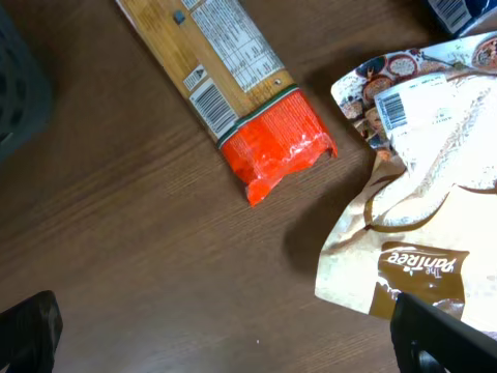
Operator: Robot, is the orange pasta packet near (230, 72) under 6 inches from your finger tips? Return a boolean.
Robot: False
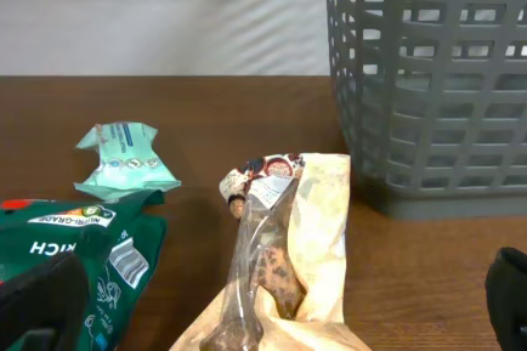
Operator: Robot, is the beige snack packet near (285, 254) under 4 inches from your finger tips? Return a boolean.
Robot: False
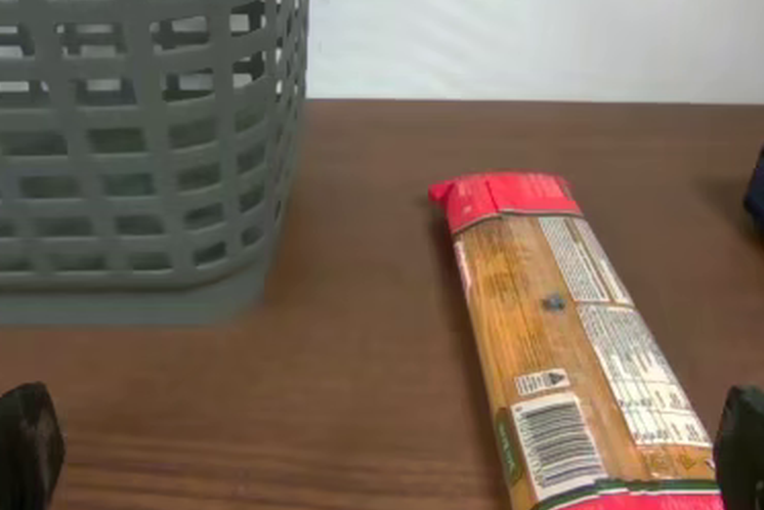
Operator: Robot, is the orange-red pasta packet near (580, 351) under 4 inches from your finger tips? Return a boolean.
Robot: False
